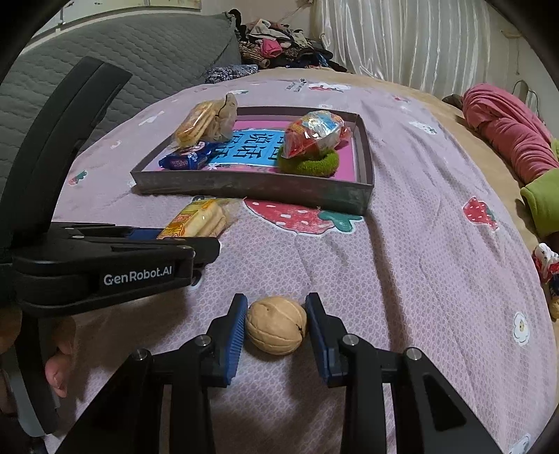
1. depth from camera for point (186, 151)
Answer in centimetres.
25.2
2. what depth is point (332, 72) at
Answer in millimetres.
1029
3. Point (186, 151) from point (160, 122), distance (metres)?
0.315
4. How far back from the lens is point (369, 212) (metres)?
0.189
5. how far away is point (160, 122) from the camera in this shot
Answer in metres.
0.429
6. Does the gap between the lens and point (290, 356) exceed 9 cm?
Yes.
